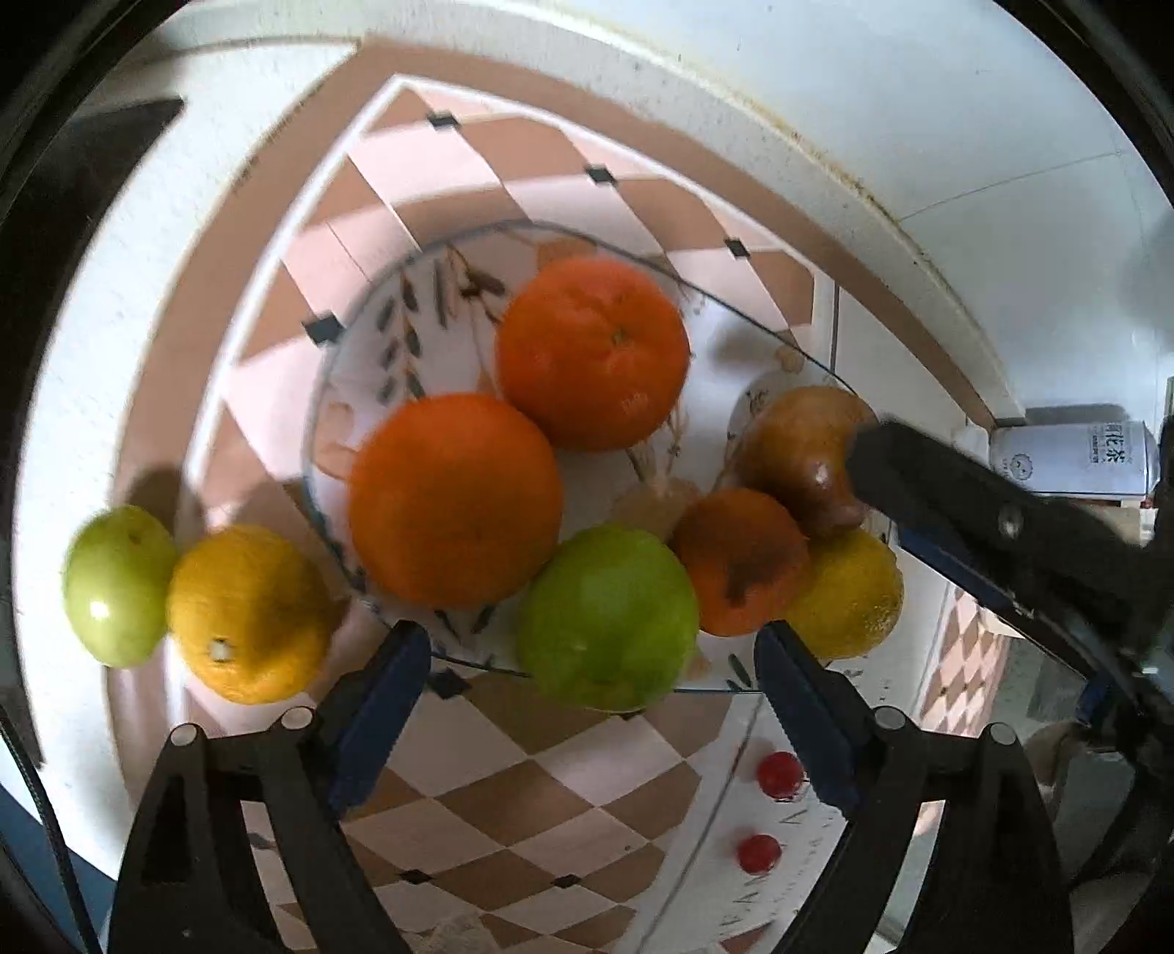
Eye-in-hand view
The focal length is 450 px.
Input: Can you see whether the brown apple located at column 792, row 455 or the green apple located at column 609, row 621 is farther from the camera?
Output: It would be the brown apple.
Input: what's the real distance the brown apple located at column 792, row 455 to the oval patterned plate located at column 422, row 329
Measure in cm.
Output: It comes to 13.7 centimetres.
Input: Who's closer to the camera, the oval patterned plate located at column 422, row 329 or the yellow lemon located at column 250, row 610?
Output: The yellow lemon is closer to the camera.
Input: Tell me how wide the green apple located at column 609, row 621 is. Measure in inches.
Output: It's about 1.9 inches across.
